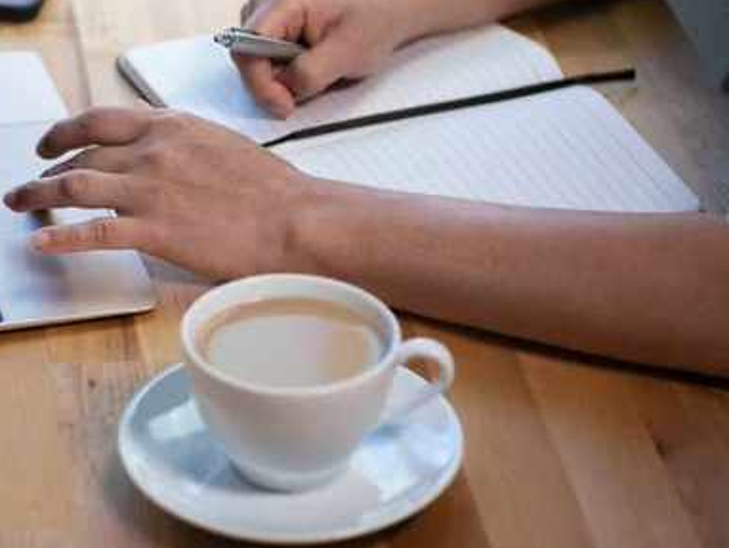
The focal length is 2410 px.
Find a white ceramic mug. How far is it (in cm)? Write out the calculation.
Position in the image: (302, 413)
Opposite edges: (197, 403), (453, 369)
Apparent span = √((453 - 197)² + (403 - 369)²) = 258 px
Real span ≈ 11.0 cm
Depth = focal length × real span / apparent span = 2410 × 11.0 / 258 = 102.8 cm
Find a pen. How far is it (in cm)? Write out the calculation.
Position in the image: (258, 44)
Opposite edges: (212, 37), (306, 50)
Apparent span = √((306 - 212)² + (50 - 37)²) = 95 px
Real span ≈ 5.3 cm
Depth = focal length × real span / apparent span = 2410 × 5.3 / 95 = 134.5 cm
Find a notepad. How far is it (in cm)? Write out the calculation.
Position in the image: (453, 140)
Opposite edges: (121, 65), (693, 197)
Apparent span = √((693 - 121)² + (197 - 65)²) = 587 px
Real span ≈ 31.7 cm
Depth = focal length × real span / apparent span = 2410 × 31.7 / 587 = 130.1 cm
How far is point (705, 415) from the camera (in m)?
1.14
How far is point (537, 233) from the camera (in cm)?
117.2
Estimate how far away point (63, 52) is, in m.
1.41
